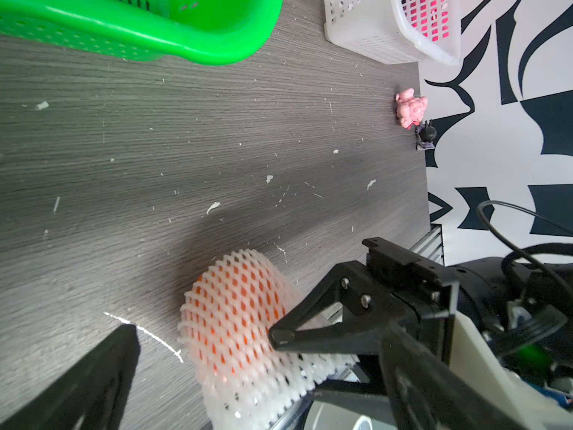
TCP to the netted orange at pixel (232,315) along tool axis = 5.2 centimeters.
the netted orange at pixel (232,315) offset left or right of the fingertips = Left: 1.3 centimeters.
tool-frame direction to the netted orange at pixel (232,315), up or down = Down.
